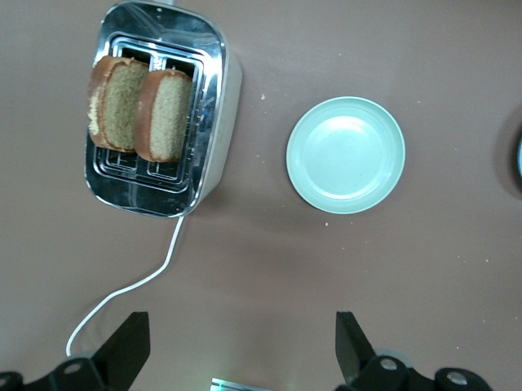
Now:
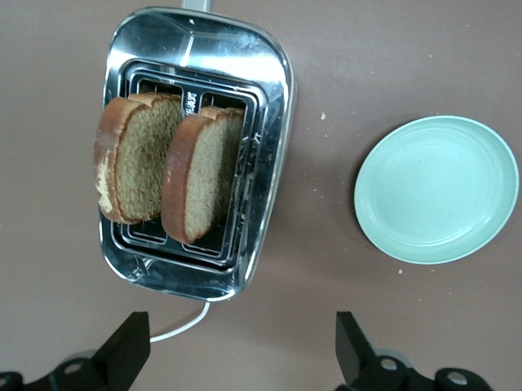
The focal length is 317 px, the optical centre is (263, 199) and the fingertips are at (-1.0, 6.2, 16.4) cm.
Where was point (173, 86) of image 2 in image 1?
[145, 56]
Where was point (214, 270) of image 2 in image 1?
[171, 190]
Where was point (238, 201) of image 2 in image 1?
[189, 138]
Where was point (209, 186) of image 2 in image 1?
[168, 124]
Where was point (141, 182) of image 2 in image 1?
[119, 118]
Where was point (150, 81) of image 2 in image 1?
[129, 50]
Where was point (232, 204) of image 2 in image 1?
[185, 139]
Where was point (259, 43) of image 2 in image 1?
[204, 26]
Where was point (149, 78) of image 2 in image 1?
[128, 47]
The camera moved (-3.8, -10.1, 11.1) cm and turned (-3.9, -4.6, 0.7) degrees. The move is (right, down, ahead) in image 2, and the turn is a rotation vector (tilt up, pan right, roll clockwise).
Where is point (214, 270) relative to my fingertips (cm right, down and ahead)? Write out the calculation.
In image 1: (171, 190)
Lens distortion: small
Without the rotation = (171, 190) rotated by (3.9, 4.6, -0.7) degrees = (197, 170)
Disparity in y = 170 - 270 = -100 px
Pixels from centre = 170 - 199 = -29 px
Depth = (focal length * move down - pixels from centre * move ahead) / disparity = (317 * (-10.1) - (-29) * 11.1) / (-100) = (-3201.7 - (-321.9)) / (-100) = -2879.8 / (-100) = 28.8 cm
Right of the camera = (x - centre x) * depth / focal length = (214 - 263) * 28.8 / 317 = -4.5 cm
Down from the camera = (y - centre y) * depth / focal length = (270 - 199) * 28.8 / 317 = 6.5 cm
From the fingertips = (right, down, depth) - fingertips = (-4.5, 6.5, 28.8) - (-1.0, 6.2, 16.4) = (-3.5, 0.3, 12.4) cm
Between the fingers? no
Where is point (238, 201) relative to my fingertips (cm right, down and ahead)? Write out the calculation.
In image 1: (189, 138)
Lens distortion: small
Without the rotation = (189, 138) rotated by (3.9, 4.6, -0.7) degrees = (214, 117)
Disparity in y = 117 - 201 = -84 px
Pixels from centre = 117 - 199 = -82 px
Depth = (focal length * move down - pixels from centre * move ahead) / disparity = (317 * (-10.1) - (-82) * 11.1) / (-84) = (-3201.7 - (-910.2)) / (-84) = -2291.5 / (-84) = 27.3 cm
Right of the camera = (x - centre x) * depth / focal length = (238 - 263) * 27.3 / 317 = -2.2 cm
Down from the camera = (y - centre y) * depth / focal length = (201 - 199) * 27.3 / 317 = 0.2 cm
From the fingertips = (right, down, depth) - fingertips = (-2.2, 0.2, 27.3) - (-1.0, 6.2, 16.4) = (-1.2, -6.0, 10.9) cm
Between the fingers? no
